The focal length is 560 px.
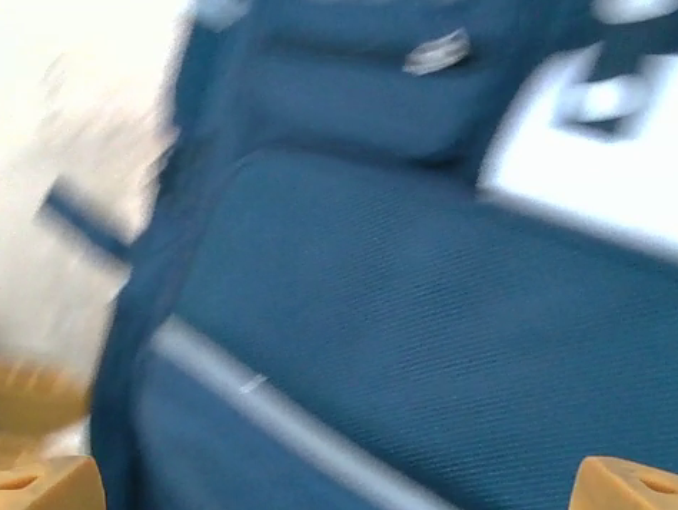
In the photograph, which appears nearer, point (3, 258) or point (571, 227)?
point (571, 227)

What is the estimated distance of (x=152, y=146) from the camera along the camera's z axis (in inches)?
14.26

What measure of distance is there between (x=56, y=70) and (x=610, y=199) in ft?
1.336

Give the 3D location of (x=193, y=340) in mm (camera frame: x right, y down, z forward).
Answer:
(-65, 38, 249)

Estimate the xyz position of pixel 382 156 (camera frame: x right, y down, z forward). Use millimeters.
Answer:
(18, -40, 229)

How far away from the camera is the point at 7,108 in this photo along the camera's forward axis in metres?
0.453

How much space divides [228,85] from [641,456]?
231 millimetres

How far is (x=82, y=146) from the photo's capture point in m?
0.398

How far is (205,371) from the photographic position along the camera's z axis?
0.788 ft

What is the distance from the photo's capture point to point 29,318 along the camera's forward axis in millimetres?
394

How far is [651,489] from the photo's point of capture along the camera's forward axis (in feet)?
0.254

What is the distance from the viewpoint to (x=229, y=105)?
272mm

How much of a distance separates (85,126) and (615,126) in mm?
347

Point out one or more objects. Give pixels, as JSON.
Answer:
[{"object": "backpack", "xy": [451, 328]}]

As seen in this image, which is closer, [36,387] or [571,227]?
[571,227]

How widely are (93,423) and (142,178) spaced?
0.160 metres

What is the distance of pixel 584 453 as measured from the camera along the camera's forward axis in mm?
176
